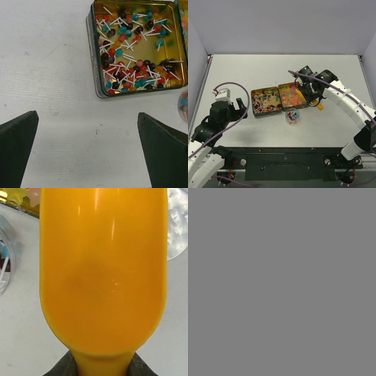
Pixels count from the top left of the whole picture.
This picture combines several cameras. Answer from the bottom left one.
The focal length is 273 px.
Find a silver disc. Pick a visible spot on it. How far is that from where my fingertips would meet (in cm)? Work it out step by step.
Where the fingertips would meet: at (100, 353), depth ≈ 14.9 cm
Silver disc: at (181, 214), depth ≈ 29.7 cm
Ahead = object depth - fingertip depth = 29.7 - 14.9 = 14.8 cm
Right of the fingertips ≈ 8.5 cm
Down from the fingertips ≈ -13.4 cm
Distance = √(ahead² + right² + down²) = √(14.8² + 8.5² + (-13.4)²) = 21.7 cm
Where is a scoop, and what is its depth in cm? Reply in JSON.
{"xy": [103, 264], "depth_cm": 11.3}
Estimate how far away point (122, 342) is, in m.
0.120
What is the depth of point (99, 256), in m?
0.112
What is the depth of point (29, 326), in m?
0.325
